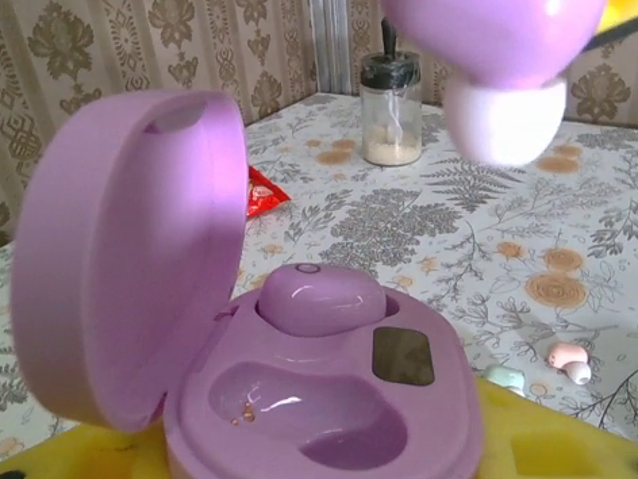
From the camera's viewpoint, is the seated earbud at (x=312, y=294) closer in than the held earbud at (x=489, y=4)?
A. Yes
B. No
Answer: B.
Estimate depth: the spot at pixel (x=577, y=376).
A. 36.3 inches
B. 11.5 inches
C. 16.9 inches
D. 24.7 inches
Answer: B.
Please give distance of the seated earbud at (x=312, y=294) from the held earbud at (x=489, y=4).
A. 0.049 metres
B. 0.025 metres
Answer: A.
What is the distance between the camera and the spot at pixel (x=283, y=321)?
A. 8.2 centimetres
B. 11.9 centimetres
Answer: A.
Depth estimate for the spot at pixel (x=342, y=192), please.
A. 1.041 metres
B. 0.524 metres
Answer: B.
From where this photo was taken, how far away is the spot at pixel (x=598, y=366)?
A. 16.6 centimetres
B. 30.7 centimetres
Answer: B.
